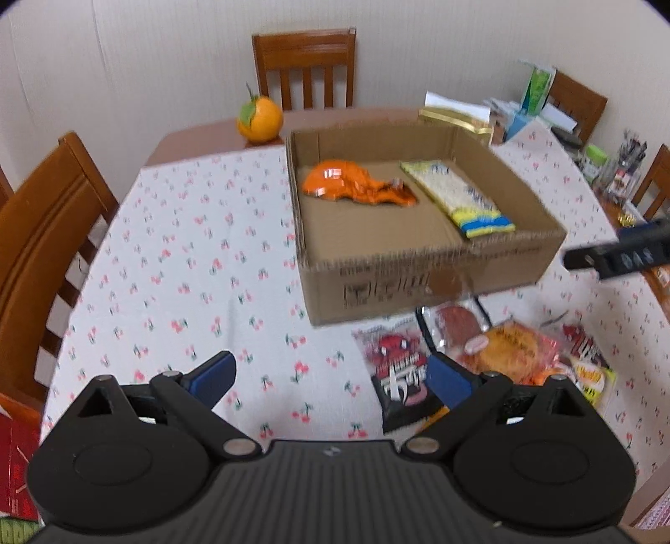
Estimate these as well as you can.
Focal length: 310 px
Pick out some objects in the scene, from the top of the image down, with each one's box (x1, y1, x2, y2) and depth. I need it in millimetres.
1. wooden chair: [252, 28, 356, 110], 926 mm
2. orange fruit: [237, 85, 283, 144], 454 mm
3. cardboard box: [287, 123, 566, 325], 212 mm
4. orange plastic bag: [302, 159, 417, 206], 360 mm
5. yellow blue snack packet: [400, 161, 515, 239], 311 mm
6. clear red candy packet: [421, 299, 489, 353], 263 mm
7. black snack packet: [353, 319, 443, 434], 233 mm
8. orange snack packet: [459, 320, 560, 385], 215 mm

